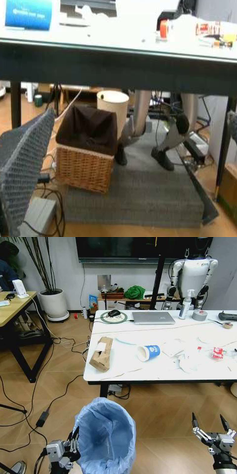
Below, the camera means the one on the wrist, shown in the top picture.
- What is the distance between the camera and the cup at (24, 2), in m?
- about 0.367 m
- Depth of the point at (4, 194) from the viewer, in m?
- about 0.073 m
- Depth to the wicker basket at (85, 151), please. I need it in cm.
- about 103.9 cm
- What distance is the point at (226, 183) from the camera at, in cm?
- about 123.6 cm
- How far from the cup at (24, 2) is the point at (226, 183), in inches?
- about 51.1 in
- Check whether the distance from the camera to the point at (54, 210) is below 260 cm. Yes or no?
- yes
